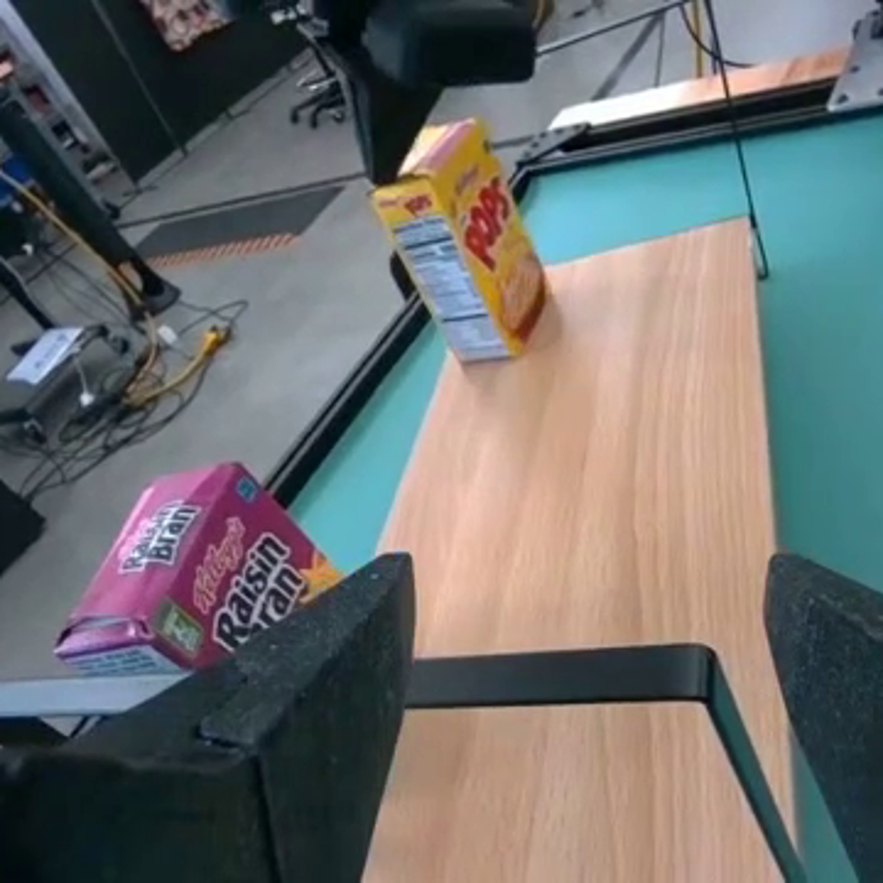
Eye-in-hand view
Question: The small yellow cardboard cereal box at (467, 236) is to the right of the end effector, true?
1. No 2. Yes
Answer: 1.

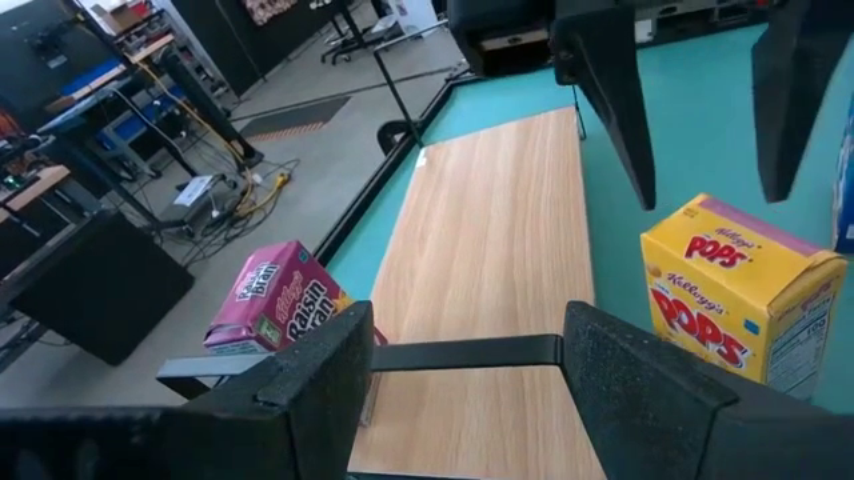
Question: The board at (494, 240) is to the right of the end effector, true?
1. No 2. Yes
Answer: 2.

